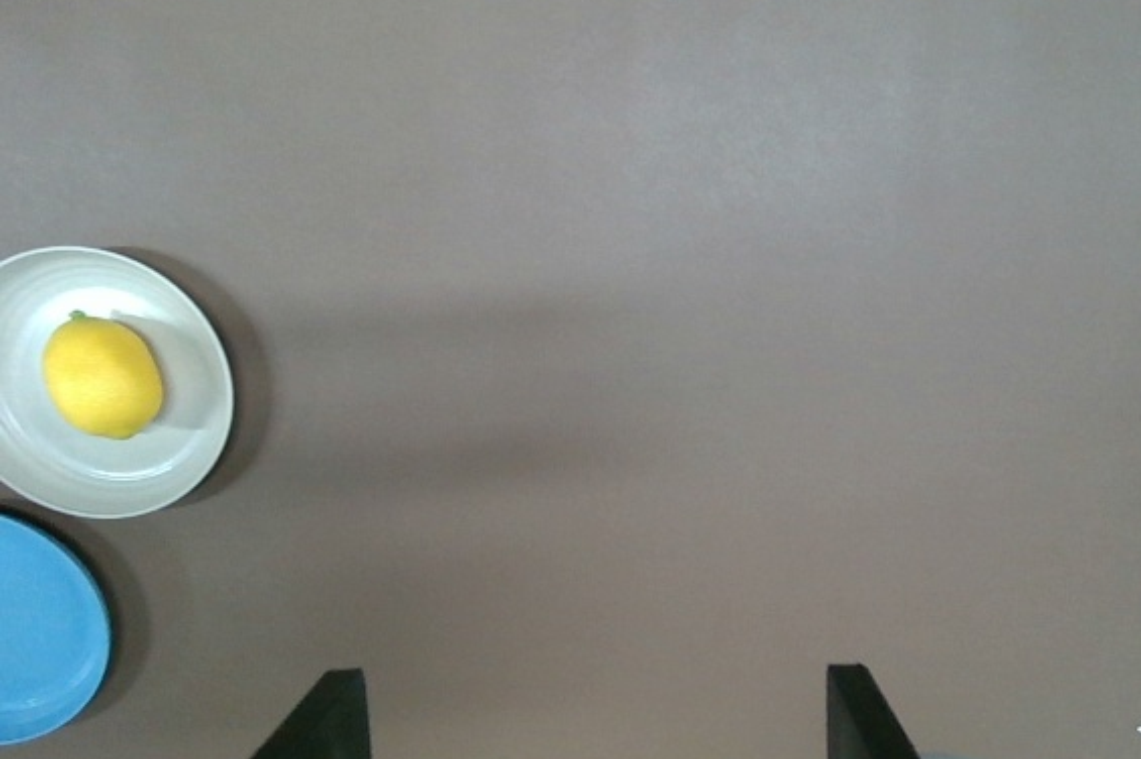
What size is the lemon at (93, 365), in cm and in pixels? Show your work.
Physical span: about 8.2 cm
Edges: (62, 326), (142, 428)
Span in the image = sqrt((142 - 62)^2 + (428 - 326)^2) = 130 px
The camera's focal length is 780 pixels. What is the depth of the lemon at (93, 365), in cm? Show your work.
Distance from the camera = focal length * physical span / span in the image = 780 * 8.2 / 130 = 49.2 cm
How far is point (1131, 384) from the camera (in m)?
0.61
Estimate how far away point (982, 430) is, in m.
0.61
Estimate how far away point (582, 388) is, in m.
0.59
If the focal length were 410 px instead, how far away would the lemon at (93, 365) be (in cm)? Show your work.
Distance from the camera = focal length * physical span / span in the image = 410 * 8.2 / 130 = 25.9 cm
